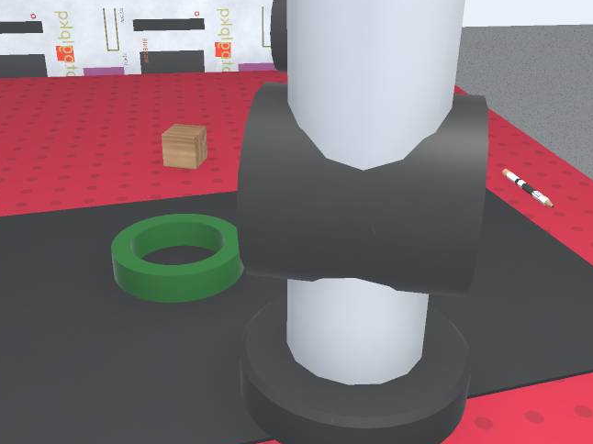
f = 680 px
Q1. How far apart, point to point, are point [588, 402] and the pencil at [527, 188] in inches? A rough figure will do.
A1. approximately 13 inches

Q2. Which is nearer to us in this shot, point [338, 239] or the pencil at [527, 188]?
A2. point [338, 239]

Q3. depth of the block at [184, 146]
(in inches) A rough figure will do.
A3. approximately 30 inches

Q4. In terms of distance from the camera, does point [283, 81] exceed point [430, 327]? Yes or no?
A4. yes

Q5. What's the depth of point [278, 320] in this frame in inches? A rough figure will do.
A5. approximately 17 inches

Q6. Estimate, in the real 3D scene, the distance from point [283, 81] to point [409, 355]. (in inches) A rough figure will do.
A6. approximately 31 inches

